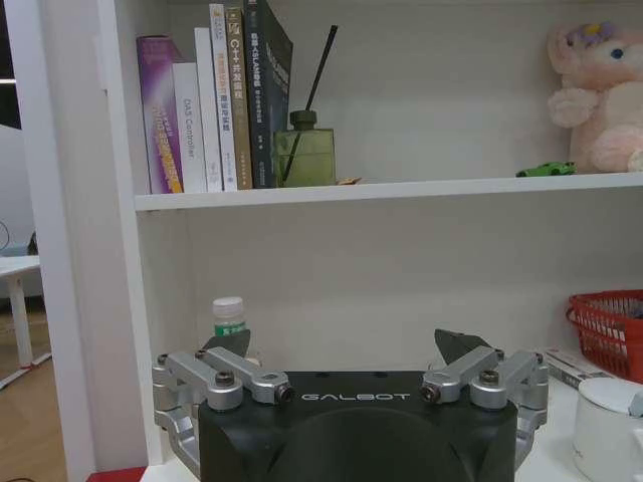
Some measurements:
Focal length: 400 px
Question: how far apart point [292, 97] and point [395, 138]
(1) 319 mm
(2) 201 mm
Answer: (2) 201 mm

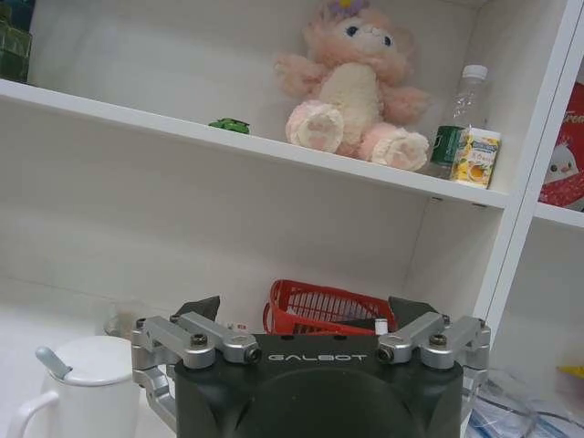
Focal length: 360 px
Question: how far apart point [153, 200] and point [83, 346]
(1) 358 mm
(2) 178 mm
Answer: (1) 358 mm

